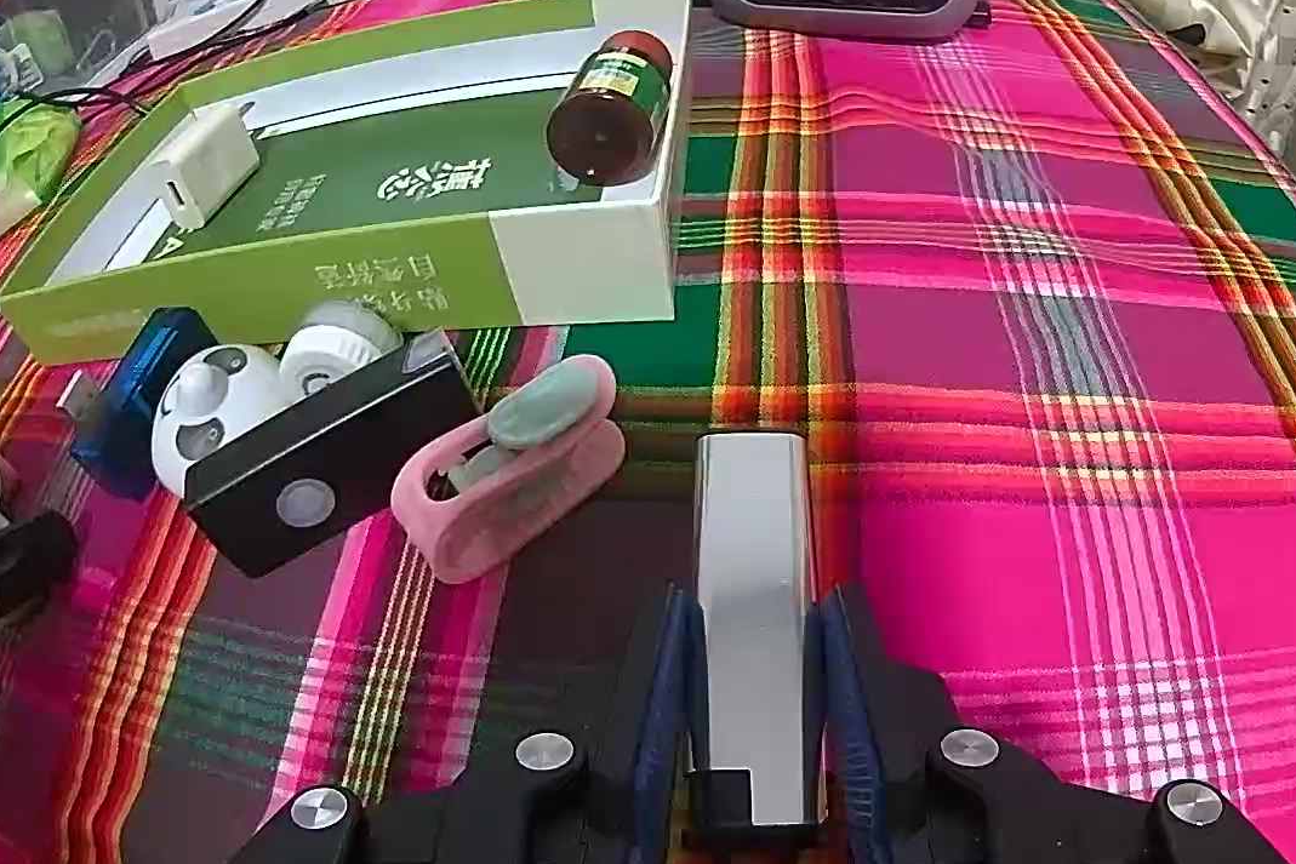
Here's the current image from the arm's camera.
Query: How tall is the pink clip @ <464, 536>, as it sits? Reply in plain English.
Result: It stands 1.9 centimetres high.
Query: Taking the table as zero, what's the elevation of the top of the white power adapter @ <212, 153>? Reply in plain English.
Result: Its top is 3.6 centimetres up.
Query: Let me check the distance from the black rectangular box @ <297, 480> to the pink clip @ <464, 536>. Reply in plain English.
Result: Roughly 4.0 centimetres in a straight line.
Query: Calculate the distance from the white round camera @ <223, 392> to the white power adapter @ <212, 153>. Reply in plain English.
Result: That's roughly 13.9 centimetres.
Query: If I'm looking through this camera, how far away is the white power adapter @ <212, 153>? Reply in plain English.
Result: About 21.2 centimetres from the camera.
